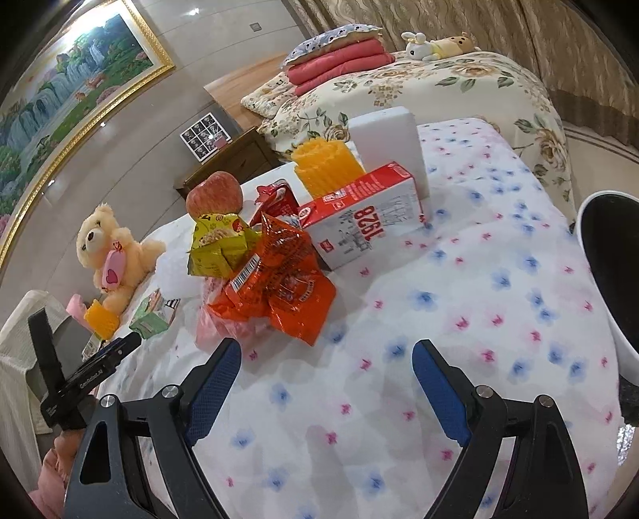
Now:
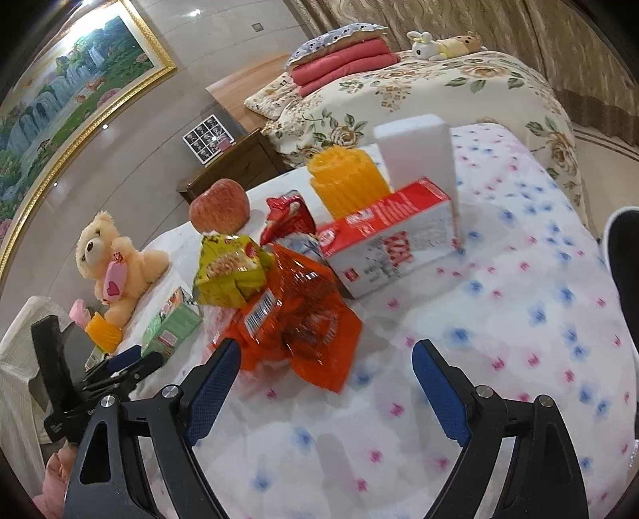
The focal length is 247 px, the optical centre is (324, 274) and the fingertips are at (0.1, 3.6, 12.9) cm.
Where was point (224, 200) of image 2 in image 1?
[219, 190]
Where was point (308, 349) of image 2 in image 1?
[286, 304]
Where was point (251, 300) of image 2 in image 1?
[237, 269]
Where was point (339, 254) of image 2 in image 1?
[315, 226]
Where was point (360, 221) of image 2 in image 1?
[334, 199]
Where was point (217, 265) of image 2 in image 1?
[208, 238]
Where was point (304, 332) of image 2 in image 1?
[283, 291]
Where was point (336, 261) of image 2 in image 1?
[313, 232]
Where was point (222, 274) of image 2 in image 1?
[211, 244]
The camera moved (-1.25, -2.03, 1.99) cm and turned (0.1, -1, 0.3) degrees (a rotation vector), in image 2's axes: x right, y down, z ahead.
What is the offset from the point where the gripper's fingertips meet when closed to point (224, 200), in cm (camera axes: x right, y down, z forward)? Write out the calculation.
In image 1: (219, 190)
Lens distortion: too large to triangulate
Depth by eye ≈ 29.8 cm
Right of the camera ≈ -13.4 cm
Down from the camera ≈ -9.8 cm
Offset = (right, down, depth) - fingertips = (-13.4, -9.8, 29.8) - (0.1, 3.6, 12.9) = (-13.5, -13.4, 16.9) cm
Would closing now pinch that exact spot? no
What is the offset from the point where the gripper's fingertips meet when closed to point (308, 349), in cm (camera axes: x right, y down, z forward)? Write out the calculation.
In image 1: (286, 304)
Lens distortion: too large to triangulate
Depth by eye ≈ 13.2 cm
Right of the camera ≈ -0.9 cm
Down from the camera ≈ 4.2 cm
Offset = (right, down, depth) - fingertips = (-0.9, 4.2, 13.2) - (0.1, 3.6, 12.9) = (-1.0, 0.6, 0.3) cm
Would closing now pinch that exact spot? yes
